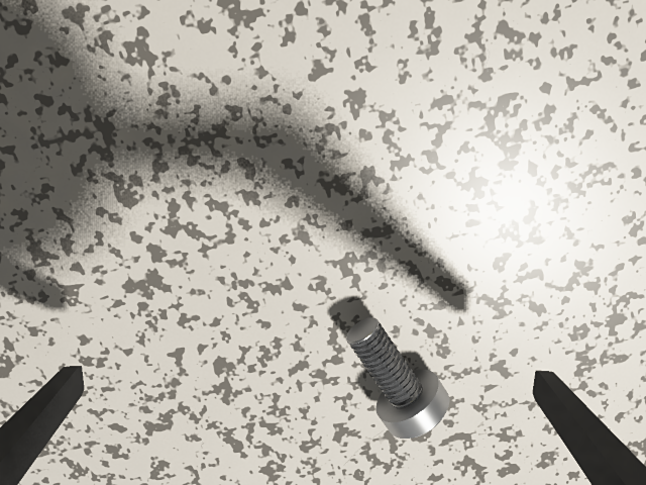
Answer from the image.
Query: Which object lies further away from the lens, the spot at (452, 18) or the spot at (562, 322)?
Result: The spot at (562, 322).
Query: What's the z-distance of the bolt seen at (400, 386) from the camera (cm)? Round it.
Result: 14 centimeters.
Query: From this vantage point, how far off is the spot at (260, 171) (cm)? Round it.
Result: 14 centimeters.
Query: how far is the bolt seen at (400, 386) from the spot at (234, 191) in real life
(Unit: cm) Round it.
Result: 7 centimeters.
